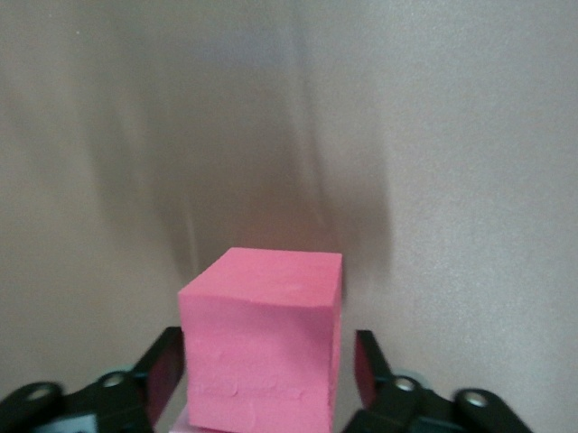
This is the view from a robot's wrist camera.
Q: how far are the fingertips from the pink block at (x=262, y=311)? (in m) 0.055
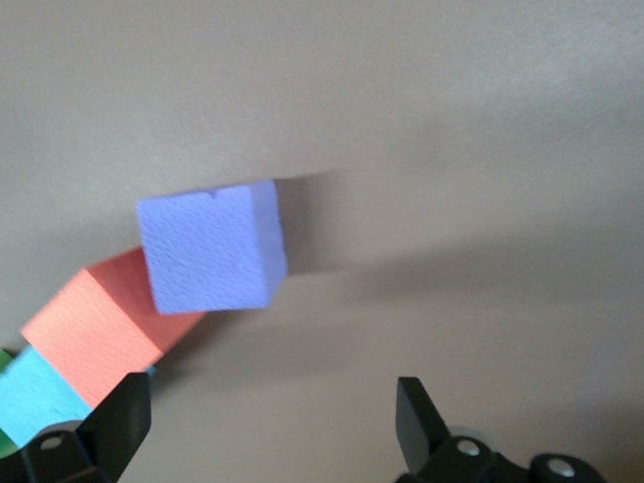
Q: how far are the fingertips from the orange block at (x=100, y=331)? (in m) 0.110
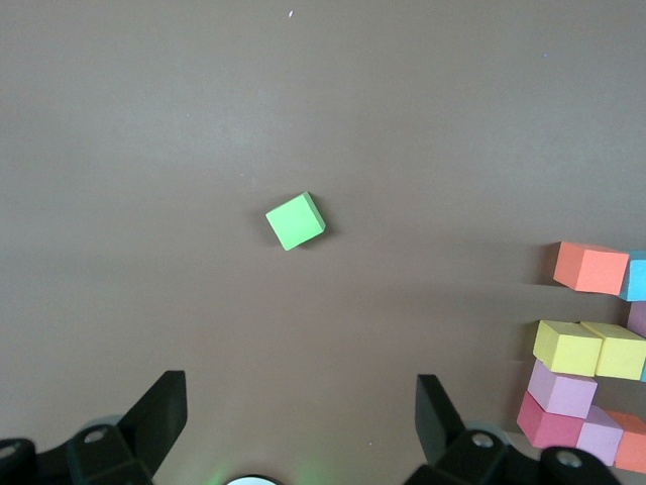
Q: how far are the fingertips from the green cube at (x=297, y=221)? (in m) 0.391
